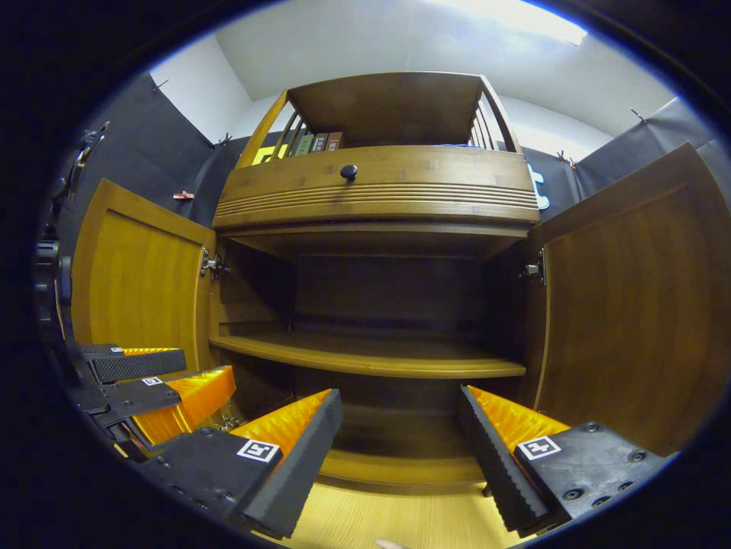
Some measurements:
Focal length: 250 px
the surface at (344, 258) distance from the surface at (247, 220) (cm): 37
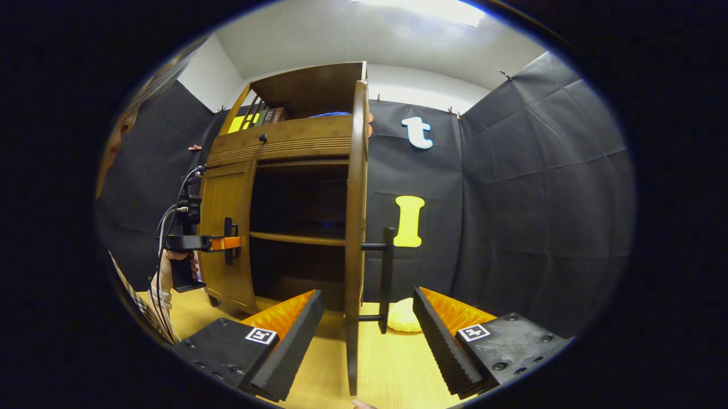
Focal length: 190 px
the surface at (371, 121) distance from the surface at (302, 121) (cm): 72
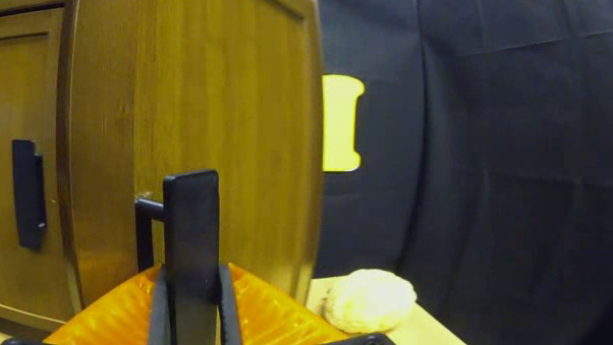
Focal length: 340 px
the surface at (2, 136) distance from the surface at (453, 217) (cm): 116
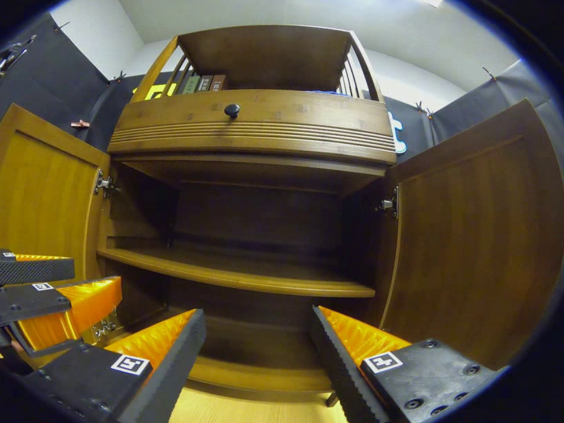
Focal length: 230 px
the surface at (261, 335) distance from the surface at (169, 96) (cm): 82
